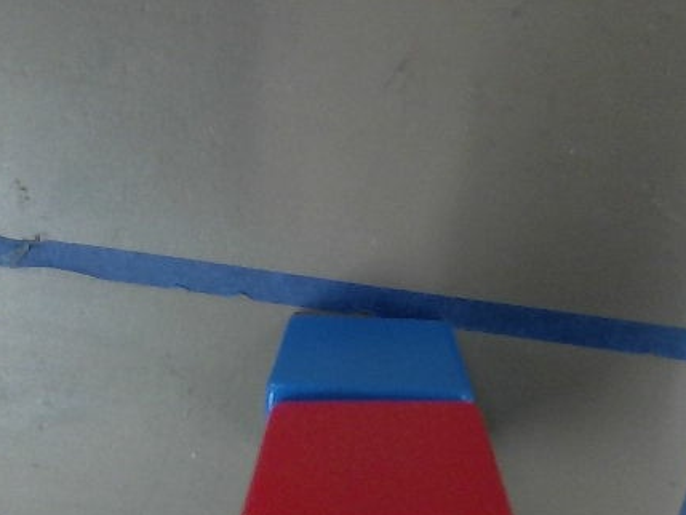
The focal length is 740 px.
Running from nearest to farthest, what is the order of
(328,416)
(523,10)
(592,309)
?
(328,416), (523,10), (592,309)

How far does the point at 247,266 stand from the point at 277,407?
57 mm

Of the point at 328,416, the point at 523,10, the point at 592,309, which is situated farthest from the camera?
the point at 592,309

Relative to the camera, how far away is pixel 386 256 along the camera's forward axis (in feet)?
0.703

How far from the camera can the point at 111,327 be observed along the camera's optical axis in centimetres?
22.3

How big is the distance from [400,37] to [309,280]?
7.1 cm

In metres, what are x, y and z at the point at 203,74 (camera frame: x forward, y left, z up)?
(0.203, 0.038, 0.049)

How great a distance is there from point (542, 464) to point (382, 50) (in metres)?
0.133

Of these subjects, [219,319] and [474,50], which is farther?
[219,319]

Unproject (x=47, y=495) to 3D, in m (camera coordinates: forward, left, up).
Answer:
(0.239, 0.098, -0.079)

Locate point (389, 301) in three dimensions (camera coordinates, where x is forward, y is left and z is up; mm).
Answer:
(218, -14, -13)

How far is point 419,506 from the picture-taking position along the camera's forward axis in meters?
0.133

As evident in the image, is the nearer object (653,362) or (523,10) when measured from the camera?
(523,10)

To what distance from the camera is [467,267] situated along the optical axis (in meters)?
0.214

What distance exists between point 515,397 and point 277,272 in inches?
3.19

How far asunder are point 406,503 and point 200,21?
135 millimetres

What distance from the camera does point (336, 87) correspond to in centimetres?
20.3

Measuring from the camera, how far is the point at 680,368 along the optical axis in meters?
0.220

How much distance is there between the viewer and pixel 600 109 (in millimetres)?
202

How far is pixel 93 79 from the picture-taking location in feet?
0.670

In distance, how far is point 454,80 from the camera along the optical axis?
0.660ft

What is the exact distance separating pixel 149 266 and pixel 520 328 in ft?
0.362
